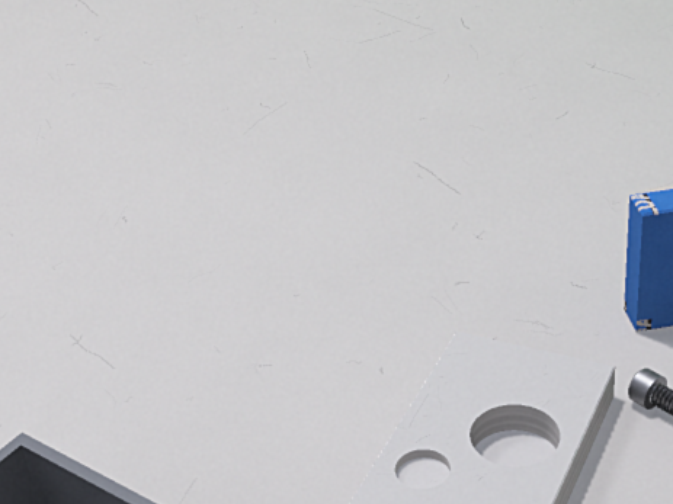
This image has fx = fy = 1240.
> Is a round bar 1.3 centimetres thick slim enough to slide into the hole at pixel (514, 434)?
Yes
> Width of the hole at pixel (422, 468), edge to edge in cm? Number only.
1.7
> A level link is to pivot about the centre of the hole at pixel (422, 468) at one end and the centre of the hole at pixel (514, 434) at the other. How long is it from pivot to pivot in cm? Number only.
3.3
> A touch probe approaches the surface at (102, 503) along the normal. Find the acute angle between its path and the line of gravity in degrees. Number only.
90
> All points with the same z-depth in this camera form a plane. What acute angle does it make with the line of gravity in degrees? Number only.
34
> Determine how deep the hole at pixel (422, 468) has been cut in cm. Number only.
0.4
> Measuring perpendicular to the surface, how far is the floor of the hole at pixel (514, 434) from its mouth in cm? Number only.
1.1
